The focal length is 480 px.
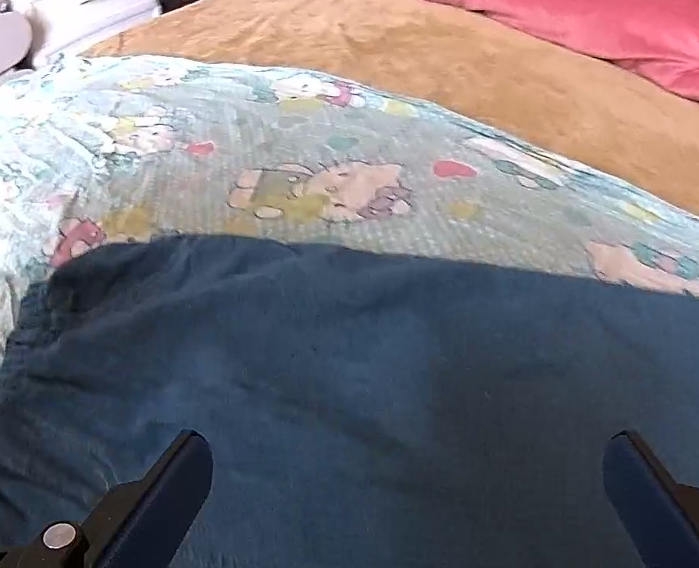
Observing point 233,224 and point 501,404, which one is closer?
point 501,404

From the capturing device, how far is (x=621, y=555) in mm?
145

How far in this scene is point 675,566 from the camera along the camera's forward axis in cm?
6.0

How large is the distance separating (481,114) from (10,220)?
447 mm

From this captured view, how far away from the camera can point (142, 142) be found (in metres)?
0.42

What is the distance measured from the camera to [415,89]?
1.539ft

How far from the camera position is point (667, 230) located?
0.30 metres

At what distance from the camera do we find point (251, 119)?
0.43 m

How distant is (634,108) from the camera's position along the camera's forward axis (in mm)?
459

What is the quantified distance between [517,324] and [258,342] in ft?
0.42

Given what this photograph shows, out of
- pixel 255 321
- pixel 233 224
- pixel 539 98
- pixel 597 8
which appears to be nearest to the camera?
pixel 255 321

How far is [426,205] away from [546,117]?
8.14 inches

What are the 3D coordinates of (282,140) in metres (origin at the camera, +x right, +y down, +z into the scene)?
(-0.059, -0.123, 0.400)

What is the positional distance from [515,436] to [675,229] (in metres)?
0.23

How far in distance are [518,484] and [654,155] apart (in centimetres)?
36.6

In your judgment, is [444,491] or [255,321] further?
[255,321]

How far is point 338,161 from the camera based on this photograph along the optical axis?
0.37m

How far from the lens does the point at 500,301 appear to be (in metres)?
0.24

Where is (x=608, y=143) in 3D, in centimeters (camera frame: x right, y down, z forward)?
(23.9, -13.6, 39.2)

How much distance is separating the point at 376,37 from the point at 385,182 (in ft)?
1.27

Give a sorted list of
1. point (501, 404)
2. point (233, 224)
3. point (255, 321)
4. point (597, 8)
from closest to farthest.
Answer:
point (501, 404), point (255, 321), point (233, 224), point (597, 8)

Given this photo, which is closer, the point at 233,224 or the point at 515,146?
the point at 233,224

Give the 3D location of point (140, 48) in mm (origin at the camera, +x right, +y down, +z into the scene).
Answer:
(-345, -379, 660)
